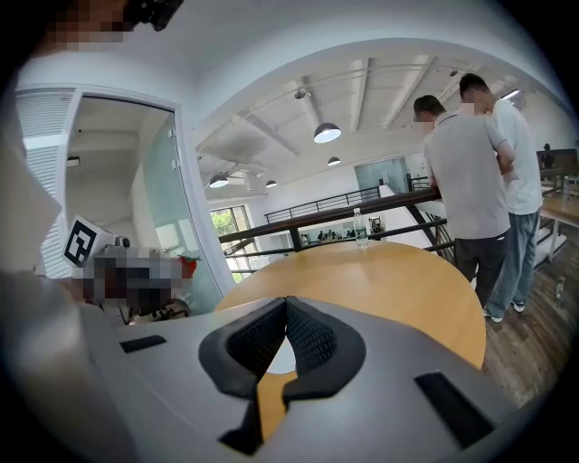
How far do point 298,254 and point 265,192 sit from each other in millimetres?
6333

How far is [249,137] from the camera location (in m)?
3.66

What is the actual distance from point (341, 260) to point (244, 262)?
198.96 inches

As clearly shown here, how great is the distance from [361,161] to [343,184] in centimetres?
131.1

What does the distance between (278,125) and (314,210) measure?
3830mm

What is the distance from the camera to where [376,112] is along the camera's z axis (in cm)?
343.8

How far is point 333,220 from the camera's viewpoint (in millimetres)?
893

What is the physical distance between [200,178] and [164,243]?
901mm

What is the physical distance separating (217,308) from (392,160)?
7.30m

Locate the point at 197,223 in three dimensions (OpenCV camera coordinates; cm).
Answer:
(-78.0, -3.4, 103.2)

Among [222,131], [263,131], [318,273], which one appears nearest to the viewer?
[318,273]

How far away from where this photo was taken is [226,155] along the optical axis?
4.14 meters

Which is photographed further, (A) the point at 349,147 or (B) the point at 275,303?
(A) the point at 349,147

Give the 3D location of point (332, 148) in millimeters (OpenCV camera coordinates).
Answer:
(1869, -3463, 5357)

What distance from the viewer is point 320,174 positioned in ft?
19.10

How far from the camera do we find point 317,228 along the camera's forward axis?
18.982 ft

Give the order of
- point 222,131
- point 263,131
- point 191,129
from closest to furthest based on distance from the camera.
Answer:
point 191,129 < point 222,131 < point 263,131

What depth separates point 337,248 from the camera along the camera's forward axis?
816 mm

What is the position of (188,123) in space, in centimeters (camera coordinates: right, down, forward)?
(-99.8, -103.2, 96.6)

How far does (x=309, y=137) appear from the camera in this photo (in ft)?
15.45

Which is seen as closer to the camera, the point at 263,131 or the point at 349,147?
the point at 263,131

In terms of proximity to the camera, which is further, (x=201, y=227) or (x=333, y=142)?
(x=333, y=142)

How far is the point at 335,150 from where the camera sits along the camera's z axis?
534.8 cm
